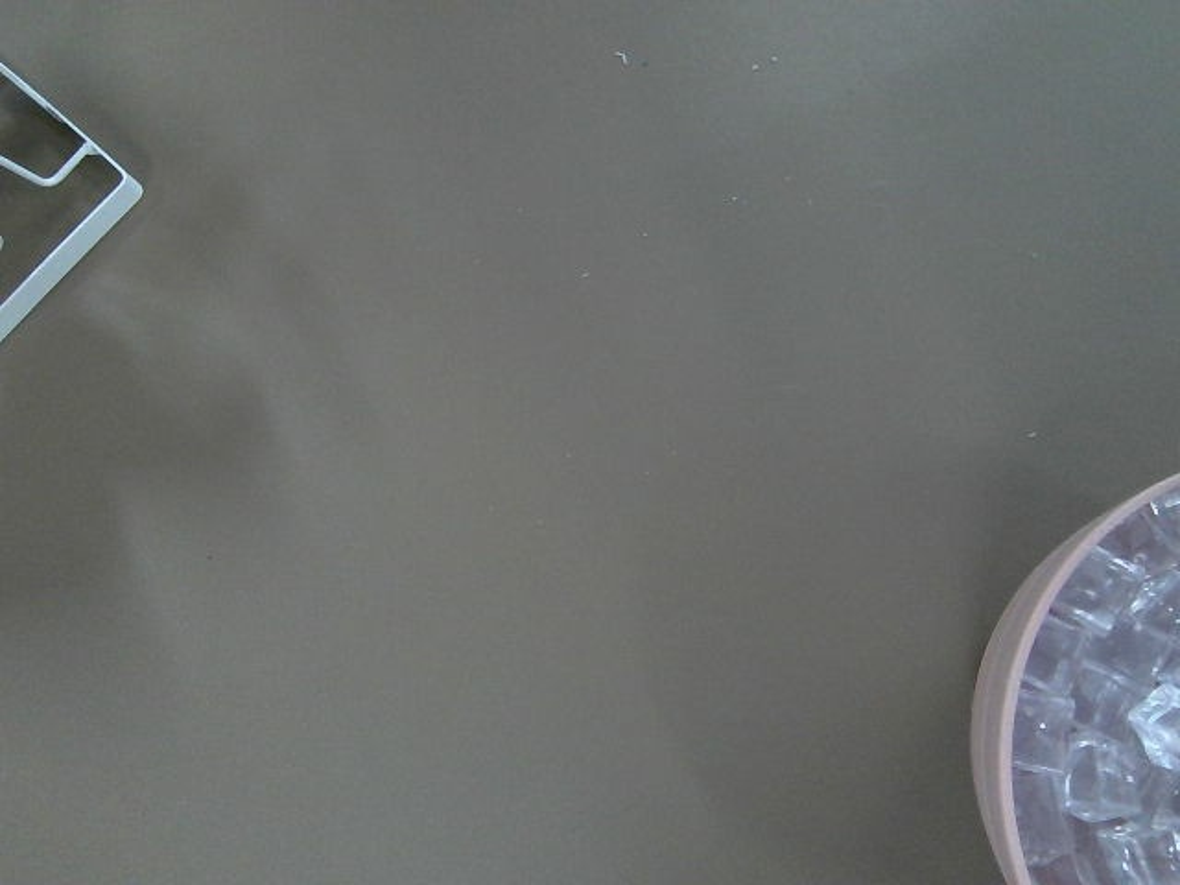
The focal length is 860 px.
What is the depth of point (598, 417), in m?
0.364
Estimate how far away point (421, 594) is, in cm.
35.4
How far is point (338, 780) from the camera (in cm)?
34.3
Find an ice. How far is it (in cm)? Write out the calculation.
Position in the image: (1103, 773)
Endpoints: (1098, 821), (1110, 741)
Size in pixels = sqrt((1110 - 1098)**2 + (821 - 741)**2) = 81 px
Real size ~ 2.7 cm
Depth = focal length * real size / size in pixels = 860 * 2.7 / 81 = 28.7 cm
